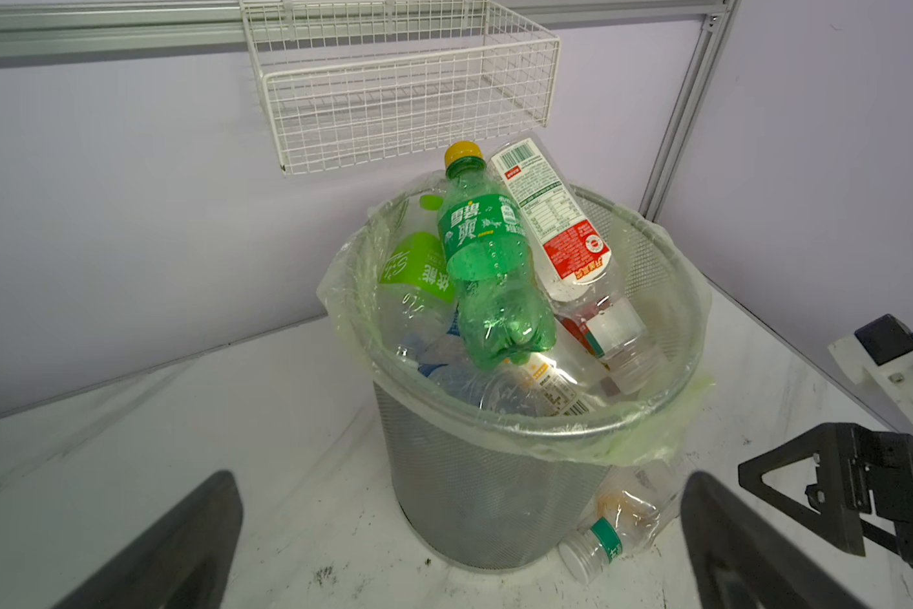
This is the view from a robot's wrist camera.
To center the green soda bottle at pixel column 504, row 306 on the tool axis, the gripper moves 28 mm right and 65 mm down.
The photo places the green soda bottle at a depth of 274 mm.
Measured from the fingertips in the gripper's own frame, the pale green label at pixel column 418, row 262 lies 31 mm left, 69 mm down and 231 mm forward.
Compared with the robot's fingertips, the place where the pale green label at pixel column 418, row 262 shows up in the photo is higher.
